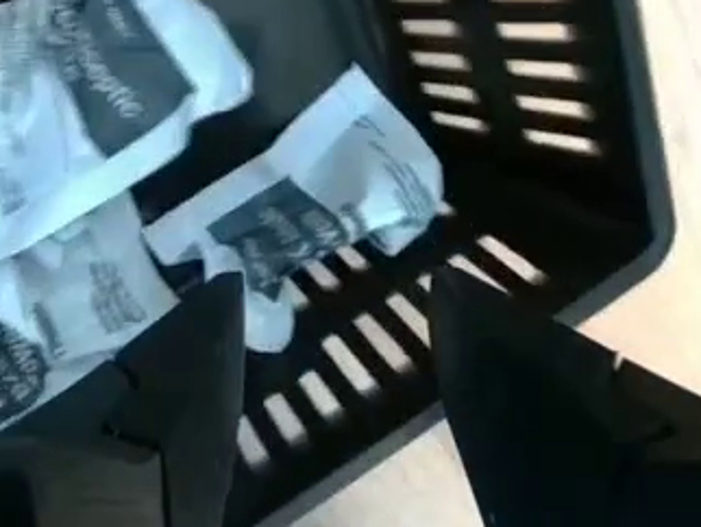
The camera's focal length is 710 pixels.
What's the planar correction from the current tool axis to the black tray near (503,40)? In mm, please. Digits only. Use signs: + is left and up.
[-28, 37]
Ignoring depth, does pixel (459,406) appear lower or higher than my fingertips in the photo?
lower
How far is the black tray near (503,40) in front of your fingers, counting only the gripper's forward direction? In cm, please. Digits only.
1.9
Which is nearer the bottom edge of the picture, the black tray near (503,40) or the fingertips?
the fingertips
